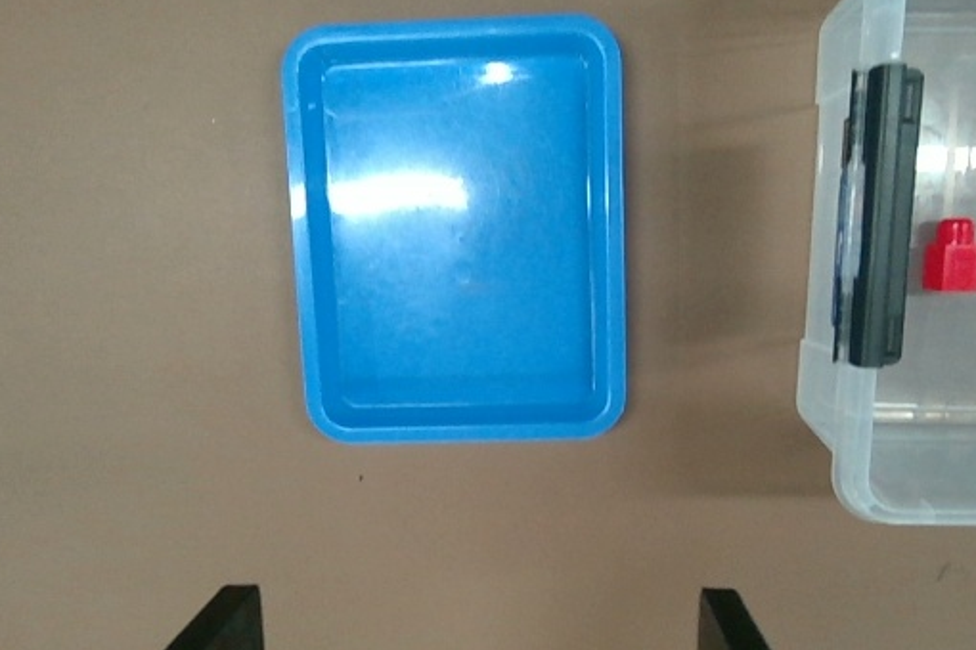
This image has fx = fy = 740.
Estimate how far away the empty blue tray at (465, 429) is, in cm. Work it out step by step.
Real span ≈ 33.1 cm
Edges: (451, 22), (459, 440)
Apparent span = √((459 − 451)² + (440 − 22)²) = 418 px
Depth = focal length × real span / apparent span = 740 × 33.1 / 418 = 58.6 cm
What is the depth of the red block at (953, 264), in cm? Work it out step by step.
Real span ≈ 5.7 cm
Edges: (953, 218), (953, 291)
Apparent span = 291 − 218 = 73 px
Depth = focal length × real span / apparent span = 740 × 5.7 / 73 = 57.8 cm
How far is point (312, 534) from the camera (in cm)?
66.5
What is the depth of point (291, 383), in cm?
64.3
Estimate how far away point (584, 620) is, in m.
0.67
